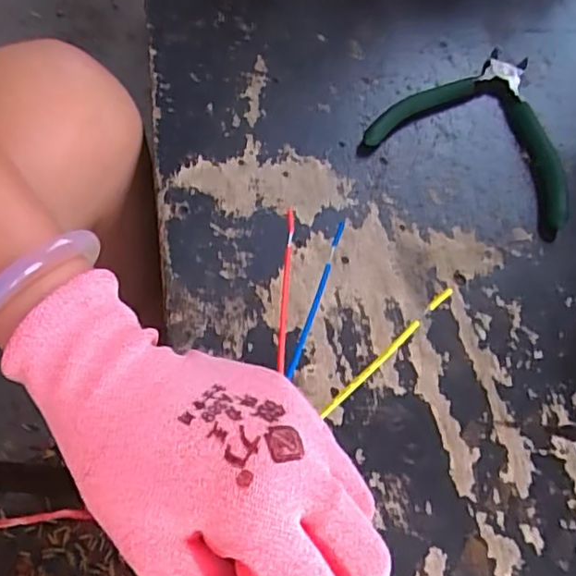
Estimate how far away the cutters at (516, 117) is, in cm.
41.8
